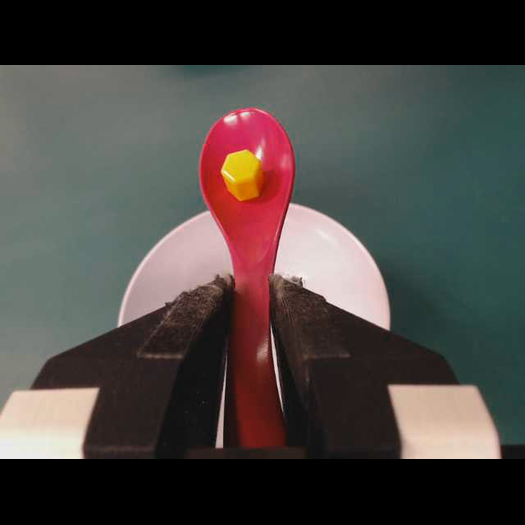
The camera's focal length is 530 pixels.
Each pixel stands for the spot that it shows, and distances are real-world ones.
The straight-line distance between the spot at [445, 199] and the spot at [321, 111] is 13.5 centimeters.
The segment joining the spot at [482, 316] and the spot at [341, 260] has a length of 10.2 centimeters.
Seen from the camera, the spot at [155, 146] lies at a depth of 47.0 centimeters.
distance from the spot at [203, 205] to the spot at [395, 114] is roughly 17.9 centimeters
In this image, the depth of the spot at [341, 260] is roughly 33.0 centimeters.
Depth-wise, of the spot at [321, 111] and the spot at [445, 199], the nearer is the spot at [445, 199].
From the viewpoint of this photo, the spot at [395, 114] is 44.7 centimeters away.
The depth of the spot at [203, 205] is 42.7 centimeters.
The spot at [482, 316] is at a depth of 34.6 centimeters.
